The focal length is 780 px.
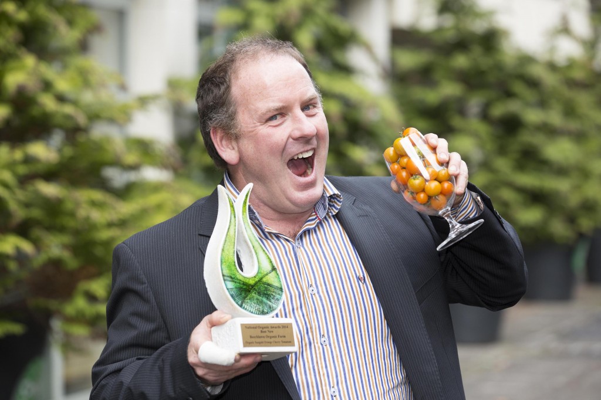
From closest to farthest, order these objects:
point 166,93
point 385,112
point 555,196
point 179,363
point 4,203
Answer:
point 179,363 → point 4,203 → point 166,93 → point 385,112 → point 555,196

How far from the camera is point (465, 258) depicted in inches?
102

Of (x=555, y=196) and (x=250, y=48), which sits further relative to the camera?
(x=555, y=196)

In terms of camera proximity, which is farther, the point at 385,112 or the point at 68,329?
the point at 385,112

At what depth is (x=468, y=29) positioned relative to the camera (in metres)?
9.95

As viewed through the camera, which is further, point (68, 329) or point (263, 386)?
point (68, 329)

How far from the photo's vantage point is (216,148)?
9.07ft

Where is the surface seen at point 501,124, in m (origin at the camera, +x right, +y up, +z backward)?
(2.81, 1.06, -10.88)

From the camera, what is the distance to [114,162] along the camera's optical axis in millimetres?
5570

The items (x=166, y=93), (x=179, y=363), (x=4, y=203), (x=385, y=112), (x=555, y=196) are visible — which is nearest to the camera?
(x=179, y=363)

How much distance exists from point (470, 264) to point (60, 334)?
13.0ft

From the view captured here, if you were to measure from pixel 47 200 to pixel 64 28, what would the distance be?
120 cm

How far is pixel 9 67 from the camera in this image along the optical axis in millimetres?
5102

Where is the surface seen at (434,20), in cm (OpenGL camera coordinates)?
(194, 261, -1130)

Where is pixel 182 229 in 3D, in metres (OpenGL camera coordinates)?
(-0.39, -0.10, -2.55)

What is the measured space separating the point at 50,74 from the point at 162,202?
48.1 inches

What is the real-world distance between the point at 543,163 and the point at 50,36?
721cm

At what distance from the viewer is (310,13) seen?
7.80m

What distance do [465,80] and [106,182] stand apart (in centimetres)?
590

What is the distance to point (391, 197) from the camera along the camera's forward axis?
9.28ft

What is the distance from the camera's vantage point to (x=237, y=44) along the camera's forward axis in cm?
267

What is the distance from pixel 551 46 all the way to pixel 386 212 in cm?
990

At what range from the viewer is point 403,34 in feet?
37.9
